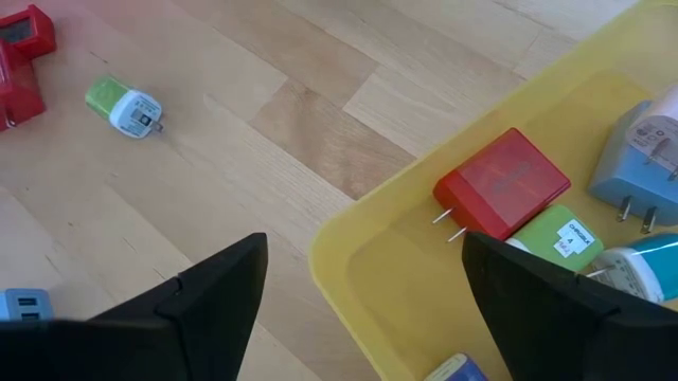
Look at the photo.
Q1. Dragging the red charger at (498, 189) to the left in the image: away from the centre or toward the centre?
A1. toward the centre

Q2. If this image were displayed normally, would the red charger show up on the left or right half?
A2. right

